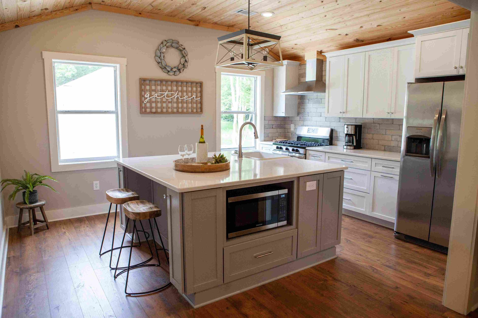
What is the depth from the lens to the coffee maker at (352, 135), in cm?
490.2
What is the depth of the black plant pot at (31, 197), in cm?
383.8
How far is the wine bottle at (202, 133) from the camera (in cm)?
301.6
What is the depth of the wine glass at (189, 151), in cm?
296.9
